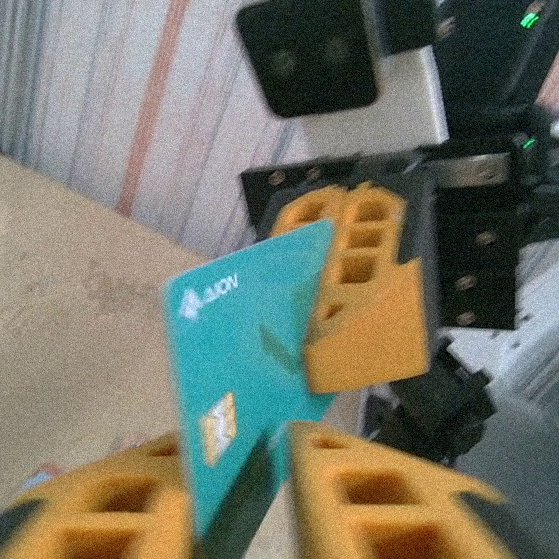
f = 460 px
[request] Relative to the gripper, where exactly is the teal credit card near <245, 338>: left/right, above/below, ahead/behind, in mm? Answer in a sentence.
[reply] Your fingertips get to the teal credit card near <245, 338> if you move the hand 0 mm right, 24 mm up and 2 mm forward.
